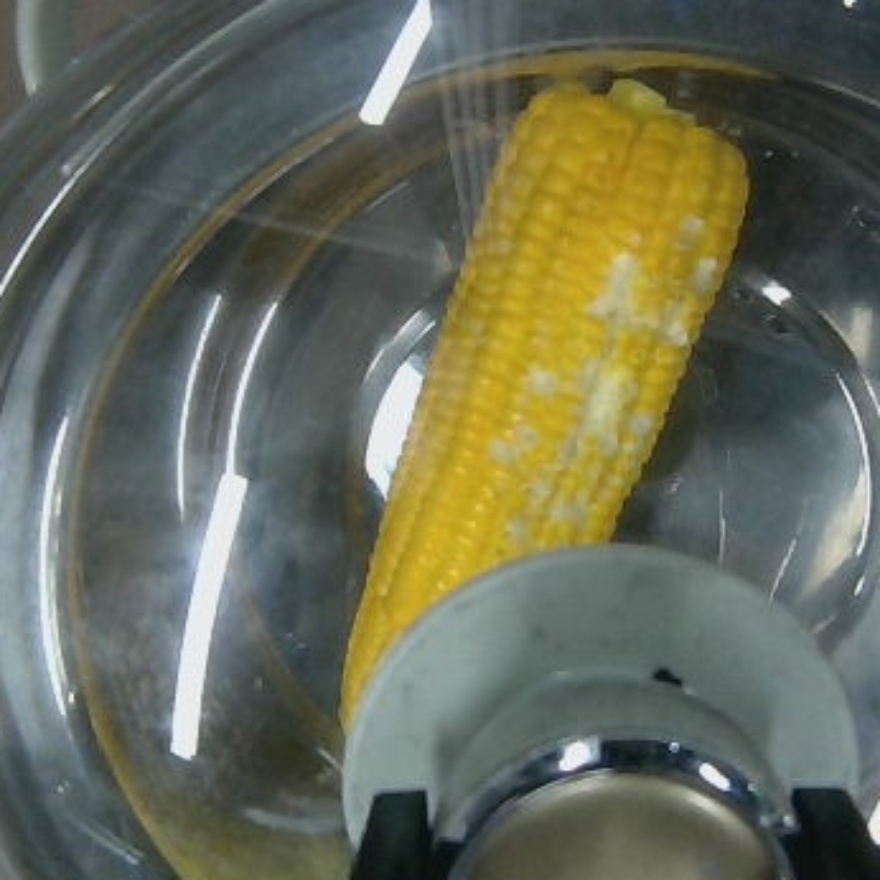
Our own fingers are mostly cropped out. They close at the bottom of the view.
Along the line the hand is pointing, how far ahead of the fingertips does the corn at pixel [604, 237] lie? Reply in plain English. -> The remaining forward travel before the fingers are even with the corn at pixel [604, 237] is 2.8 in.
